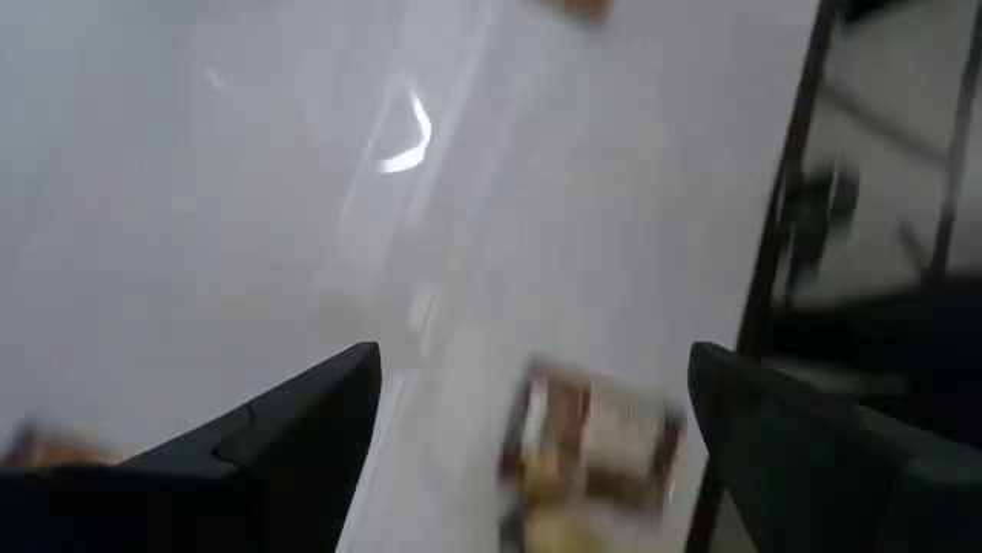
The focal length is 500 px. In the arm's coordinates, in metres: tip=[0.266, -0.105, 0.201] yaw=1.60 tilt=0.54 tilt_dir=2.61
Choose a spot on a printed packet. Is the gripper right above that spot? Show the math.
Printed packet: at (597, 438)
Going straight down, the gripper lands at: (408, 343)
Offset right in the image ≈ 0.126 m
Offset up in the image ≈ -0.065 m
Image right, in the arm's axes = (cos(yaw), sin(yaw)) = (cos(1.60), sin(1.60)) = (-0.029, 1.000)
Image up, in the arm's axes = (-sin(yaw), cos(yaw)) = (-1.000, -0.029)
Move = offset right × image right + offset up × image up = 0.126 × (-0.029, 1.000) + (-0.065) × (-1.000, -0.029) = (0.061, 0.128) m
Target = tip + move = (0.266, -0.105) + (0.061, 0.128) = (0.327, 0.023) m
Length of the move = √(0.061² + 0.128²) = 0.142 m
Lined up (within 0.02 m)? 0.142 ≥ 0.02, so no
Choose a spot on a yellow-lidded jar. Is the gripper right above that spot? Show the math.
Yellow-lidded jar: at (556, 529)
Going straight down, the gripper lands at: (408, 343)
Offset right in the image ≈ 0.078 m
Offset up in the image ≈ -0.104 m
Image right, in the arm's axes = (cos(yaw), sin(yaw)) = (cos(1.60), sin(1.60)) = (-0.029, 1.000)
Image up, in the arm's axes = (-sin(yaw), cos(yaw)) = (-1.000, -0.029)
Move = offset right × image right + offset up × image up = 0.078 × (-0.029, 1.000) + (-0.104) × (-1.000, -0.029) = (0.102, 0.081) m
Target = tip + move = (0.266, -0.105) + (0.102, 0.081) = (0.368, -0.024) m
Length of the move = √(0.102² + 0.081²) = 0.130 m
Lined up (within 0.02 m)? 0.130 ≥ 0.02, so no
